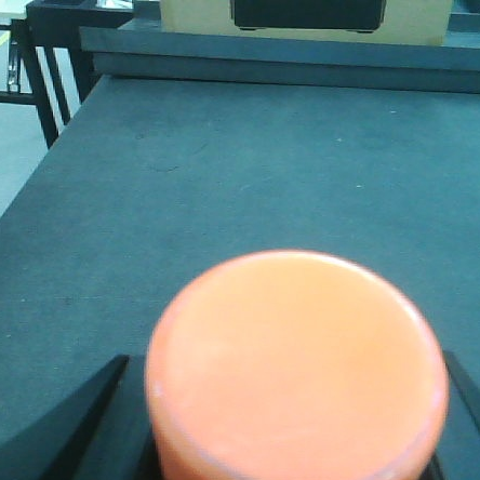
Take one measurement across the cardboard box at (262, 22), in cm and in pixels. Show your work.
True span: about 44.5 cm
Opposite edges: (162, 22), (448, 22)
Apparent span = 448 - 162 = 286 px
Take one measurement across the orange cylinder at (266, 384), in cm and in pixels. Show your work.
True span: about 4.7 cm
Opposite edges: (146, 384), (447, 384)
Apparent span = 447 - 146 = 301 px
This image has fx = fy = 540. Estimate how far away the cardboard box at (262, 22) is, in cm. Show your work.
Depth = focal length * true span / apparent span = 540 * 44.5 / 286 = 84.0 cm
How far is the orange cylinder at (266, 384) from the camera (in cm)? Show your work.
Depth = focal length * true span / apparent span = 540 * 4.7 / 301 = 8.4 cm
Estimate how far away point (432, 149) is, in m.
0.75
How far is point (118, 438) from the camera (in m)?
0.09
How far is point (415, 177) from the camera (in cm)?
69.6
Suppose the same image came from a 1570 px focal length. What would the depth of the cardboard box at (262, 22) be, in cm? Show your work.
Depth = focal length * true span / apparent span = 1570 * 44.5 / 286 = 244.3 cm
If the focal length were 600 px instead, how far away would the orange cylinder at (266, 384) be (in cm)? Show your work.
Depth = focal length * true span / apparent span = 600 * 4.7 / 301 = 9.4 cm
